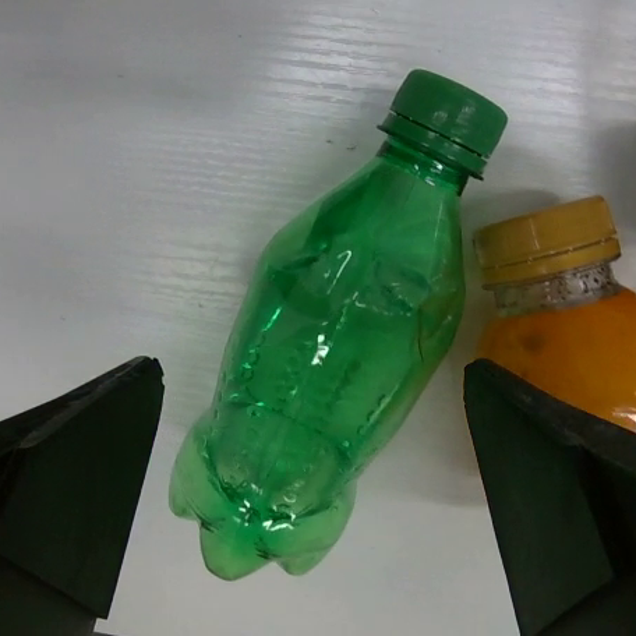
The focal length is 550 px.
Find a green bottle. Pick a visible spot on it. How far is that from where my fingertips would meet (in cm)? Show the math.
Where the fingertips would meet: pixel (312, 368), depth ≈ 14.9 cm
Green bottle: pixel (331, 328), depth ≈ 14.5 cm
Ahead = object depth − fingertip depth = 14.5 − 14.9 = -0.4 cm
Right of the fingertips ≈ 0.5 cm
Down from the fingertips ≈ -1.1 cm
Distance = √(ahead² + right² + down²) = √((-0.4)² + 0.5² + (-1.1)²) = 1.3 cm
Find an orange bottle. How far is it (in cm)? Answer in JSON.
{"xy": [594, 350], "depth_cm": 14.3}
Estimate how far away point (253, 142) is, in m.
0.183
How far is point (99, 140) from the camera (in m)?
0.186
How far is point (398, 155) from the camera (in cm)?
14.1
